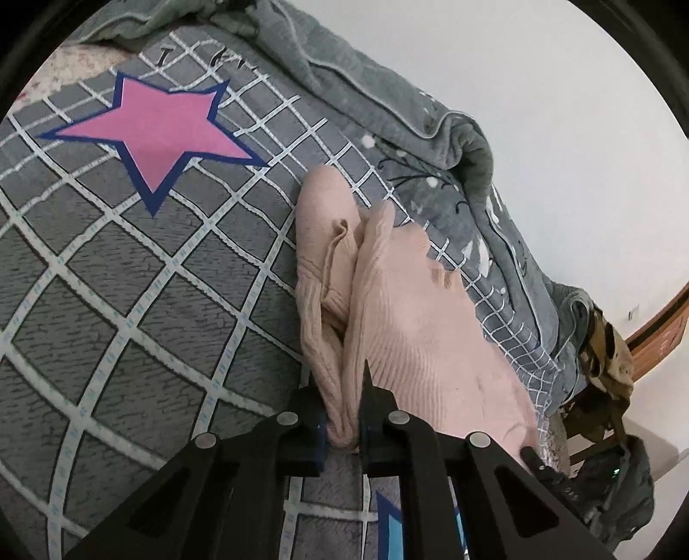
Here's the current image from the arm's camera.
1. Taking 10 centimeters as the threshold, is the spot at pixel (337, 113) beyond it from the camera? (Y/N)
Y.
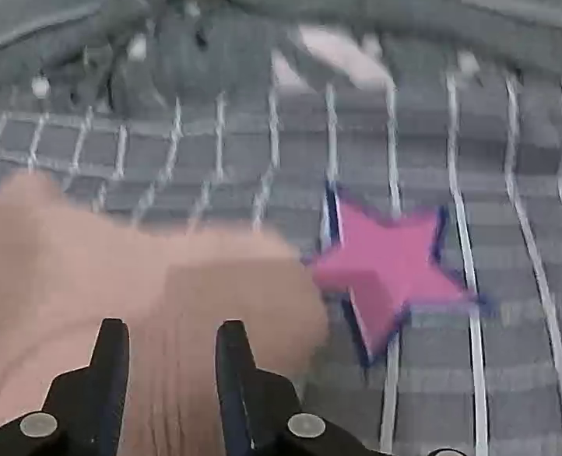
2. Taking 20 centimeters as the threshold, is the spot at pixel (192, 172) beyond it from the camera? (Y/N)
Y.
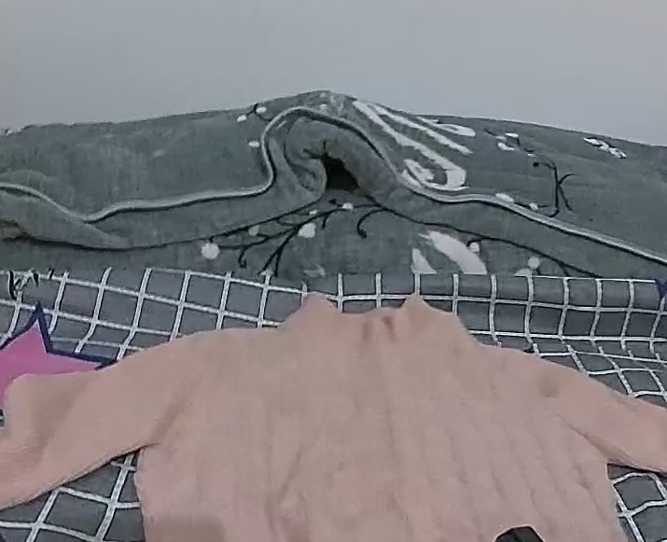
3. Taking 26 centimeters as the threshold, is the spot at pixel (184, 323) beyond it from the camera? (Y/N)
Y.
